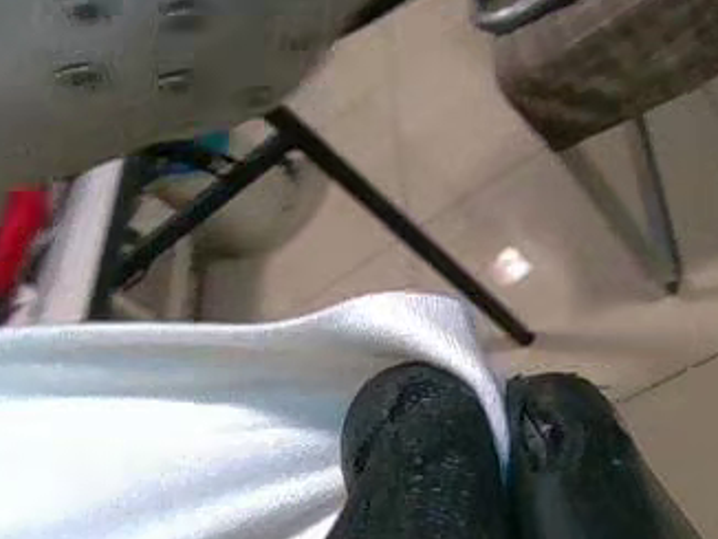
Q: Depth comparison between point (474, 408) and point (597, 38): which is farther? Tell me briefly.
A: Point (597, 38) is further away.
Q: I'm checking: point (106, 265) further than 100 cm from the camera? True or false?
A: false
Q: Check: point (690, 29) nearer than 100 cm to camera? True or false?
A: true
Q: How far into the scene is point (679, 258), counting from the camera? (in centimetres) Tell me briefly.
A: 114.2 cm from the camera.
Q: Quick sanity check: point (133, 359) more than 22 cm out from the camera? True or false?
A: false
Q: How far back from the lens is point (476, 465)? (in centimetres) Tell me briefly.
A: Roughly 7.2 cm.
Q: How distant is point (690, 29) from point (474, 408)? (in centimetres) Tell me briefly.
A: It comes to 88.3 cm.
